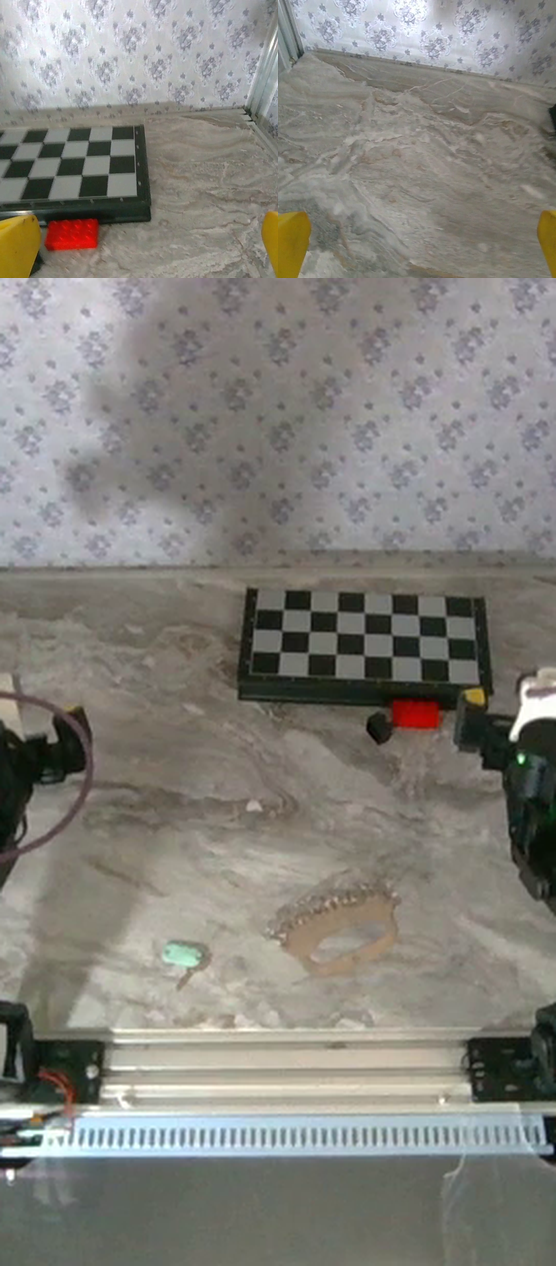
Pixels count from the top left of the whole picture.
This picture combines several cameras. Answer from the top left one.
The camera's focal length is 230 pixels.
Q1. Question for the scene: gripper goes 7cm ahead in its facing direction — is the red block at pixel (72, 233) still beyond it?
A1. Yes

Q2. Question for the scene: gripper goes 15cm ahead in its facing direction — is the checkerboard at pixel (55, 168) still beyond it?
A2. Yes

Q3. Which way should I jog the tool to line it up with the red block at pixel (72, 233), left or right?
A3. left

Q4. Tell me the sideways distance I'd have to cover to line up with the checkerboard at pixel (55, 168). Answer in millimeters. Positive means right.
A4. -144

